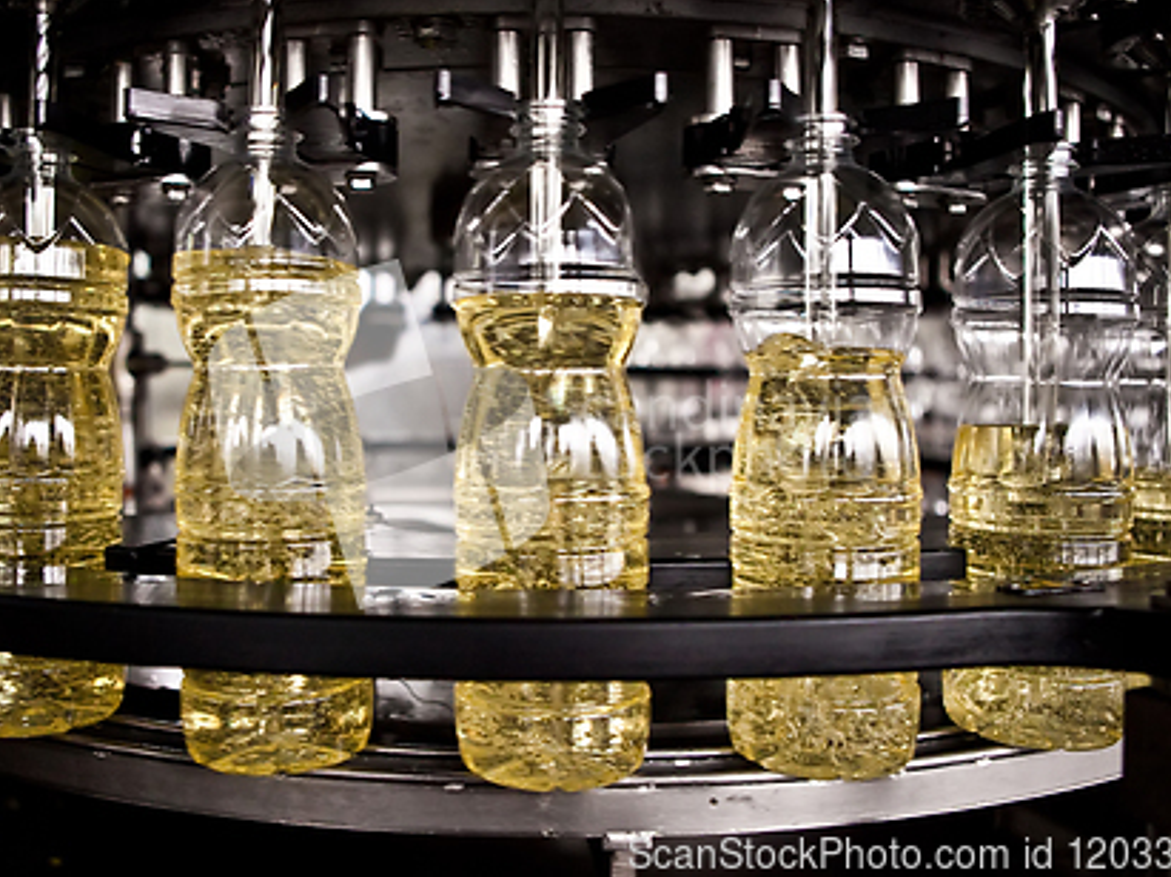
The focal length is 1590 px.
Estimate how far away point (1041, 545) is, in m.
0.663
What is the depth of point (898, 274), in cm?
68.4
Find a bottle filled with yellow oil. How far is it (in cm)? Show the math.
Location: (824, 445)
Edges: (824, 115), (824, 775)
Apparent span = 775 - 115 = 660 px
Actual span: about 27.2 cm
Depth = focal length * actual span / apparent span = 1590 * 27.2 / 660 = 65.5 cm
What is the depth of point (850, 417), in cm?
64.9
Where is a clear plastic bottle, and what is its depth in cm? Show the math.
Location: (551, 442)
Edges: (545, 101), (551, 790)
Apparent span = sqrt((551 - 545)^2 + (790 - 101)^2) = 689 px
Actual span: about 28.0 cm
Depth = focal length * actual span / apparent span = 1590 * 28.0 / 689 = 64.6 cm
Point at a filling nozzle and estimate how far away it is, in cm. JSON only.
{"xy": [266, 61], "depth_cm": 66.1}
